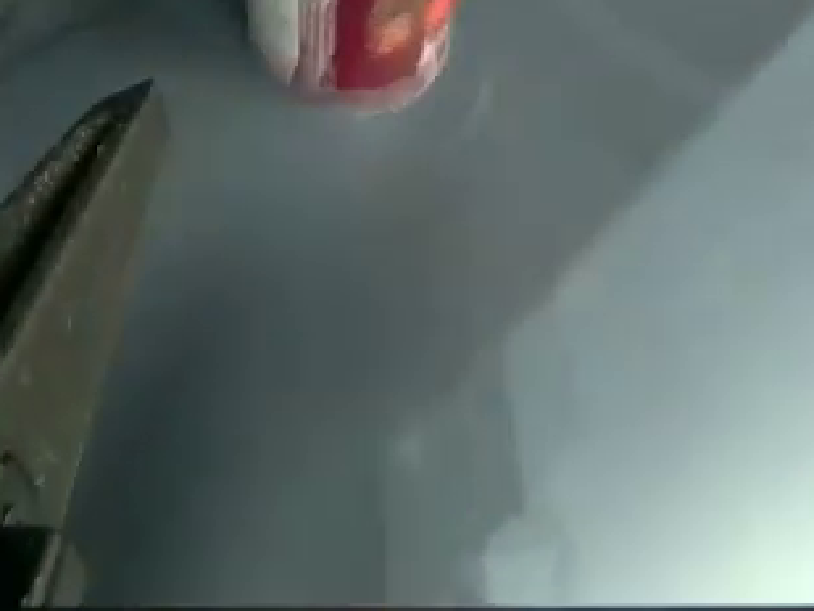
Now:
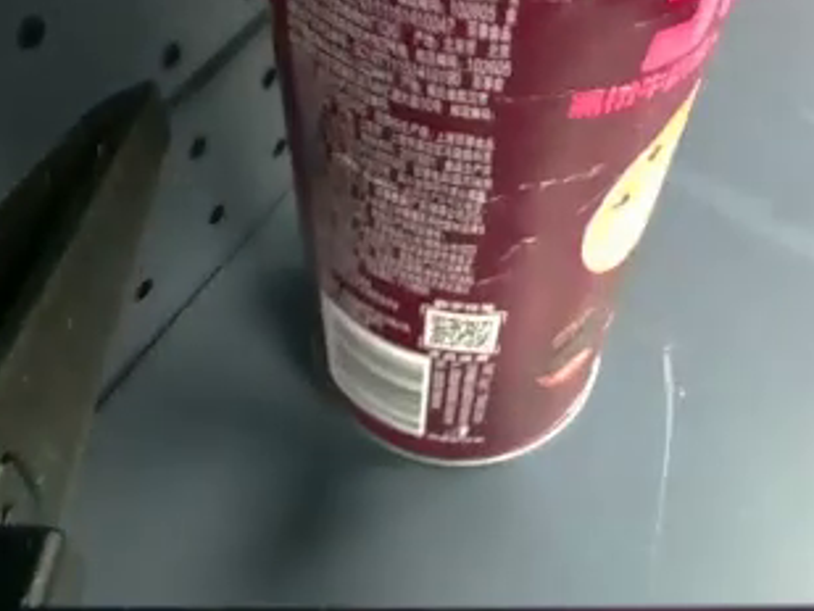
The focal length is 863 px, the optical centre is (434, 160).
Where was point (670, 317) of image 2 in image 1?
[499, 59]
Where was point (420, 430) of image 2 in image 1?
[295, 54]
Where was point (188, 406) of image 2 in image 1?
[152, 28]
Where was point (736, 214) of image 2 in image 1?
[580, 10]
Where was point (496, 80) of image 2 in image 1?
out of view
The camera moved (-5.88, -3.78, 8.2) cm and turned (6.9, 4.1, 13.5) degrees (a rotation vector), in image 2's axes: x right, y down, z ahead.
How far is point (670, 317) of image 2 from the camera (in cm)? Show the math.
Same point in image 1: (499, 59)
Lens distortion: small
Corrected for the turn = (499, 59) rotated by (-6.9, -4.1, -13.5) degrees = (424, 158)
Shift in x = 424 - 670 = -246 px
Pixels from centre = 424 - 434 = -10 px
Depth = (focal length * move right - pixels from centre * move ahead) / shift = (863 * (-5.88) - (-10) * 8.2) / (-246) = (-5074.44 - (-82)) / (-246) = -4992.44 / (-246) = 20.3 cm
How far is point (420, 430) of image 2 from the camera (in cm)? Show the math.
Same point in image 1: (295, 54)
Lens distortion: small
Corrected for the turn = (295, 54) rotated by (-6.9, -4.1, -13.5) degrees = (223, 200)
Shift in y = 200 - 430 = -230 px
Pixels from centre = 200 - 160 = 40 px
Depth = (focal length * move down - pixels from centre * move ahead) / shift = (863 * (-3.78) - 40 * 8.2) / (-230) = (-3262.14 - 328) / (-230) = -3590.14 / (-230) = 15.6 cm
